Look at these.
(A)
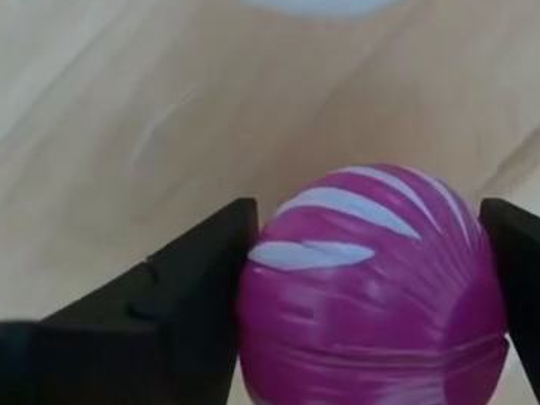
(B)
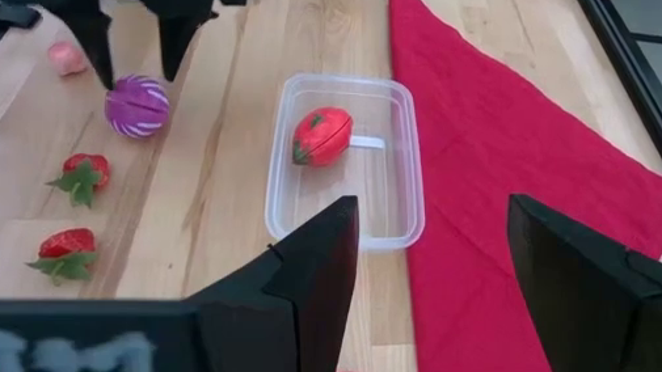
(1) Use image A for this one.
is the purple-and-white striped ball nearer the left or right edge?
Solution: right
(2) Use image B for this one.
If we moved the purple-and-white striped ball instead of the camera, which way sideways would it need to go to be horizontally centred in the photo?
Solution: right
